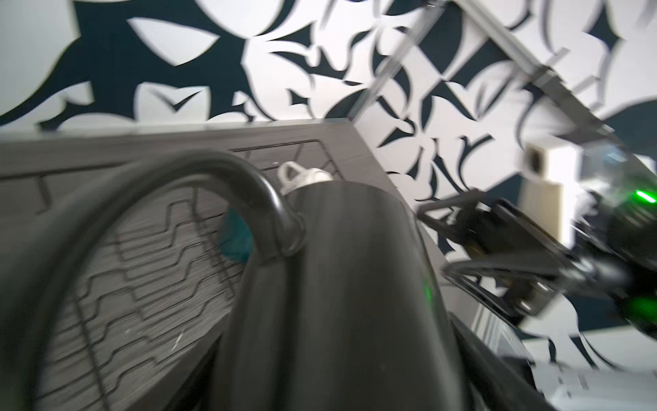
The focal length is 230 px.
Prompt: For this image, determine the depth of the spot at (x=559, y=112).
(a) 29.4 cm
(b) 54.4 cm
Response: (b) 54.4 cm

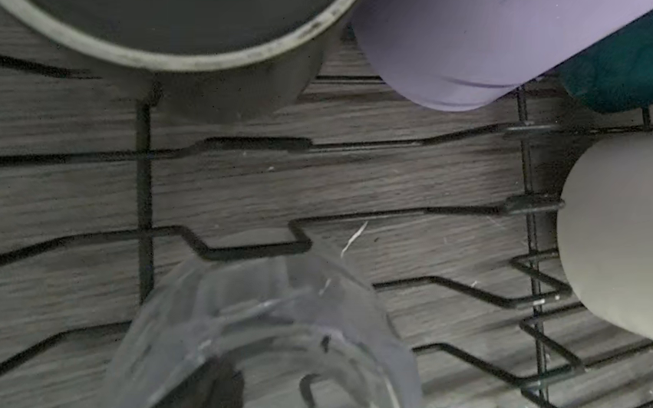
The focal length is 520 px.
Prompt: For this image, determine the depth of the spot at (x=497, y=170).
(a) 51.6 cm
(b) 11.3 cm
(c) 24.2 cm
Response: (c) 24.2 cm

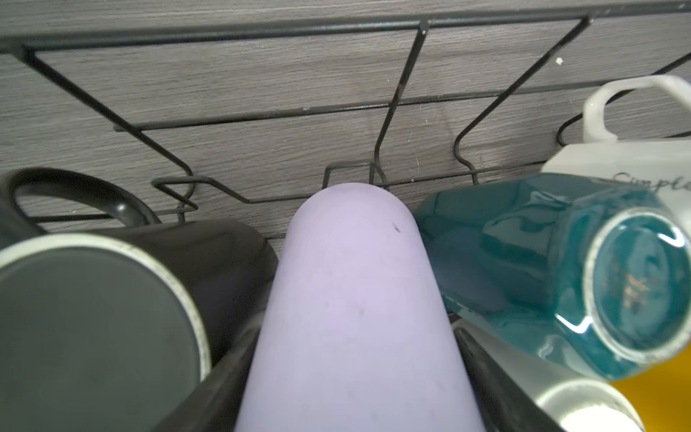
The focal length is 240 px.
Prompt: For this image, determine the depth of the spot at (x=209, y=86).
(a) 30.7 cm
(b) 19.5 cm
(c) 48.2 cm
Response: (b) 19.5 cm

